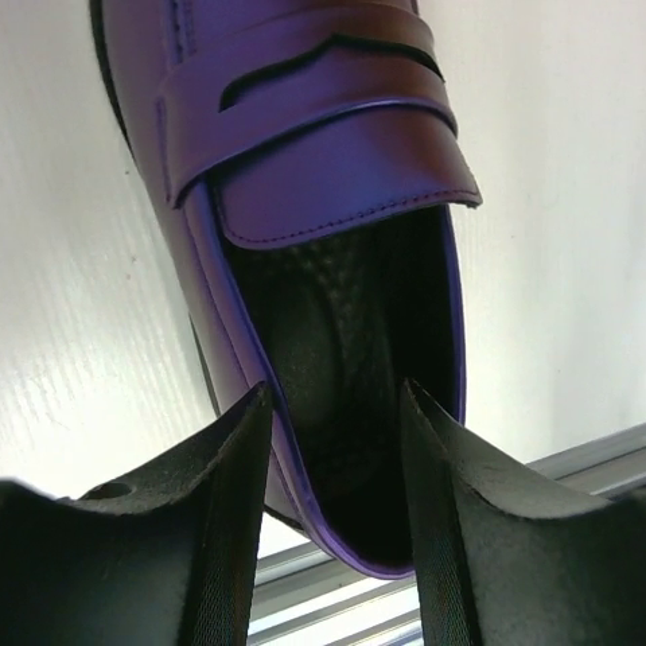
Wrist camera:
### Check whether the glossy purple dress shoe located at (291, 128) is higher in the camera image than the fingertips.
yes

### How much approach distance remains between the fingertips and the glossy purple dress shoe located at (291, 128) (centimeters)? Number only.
3.9

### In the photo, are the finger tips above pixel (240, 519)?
yes

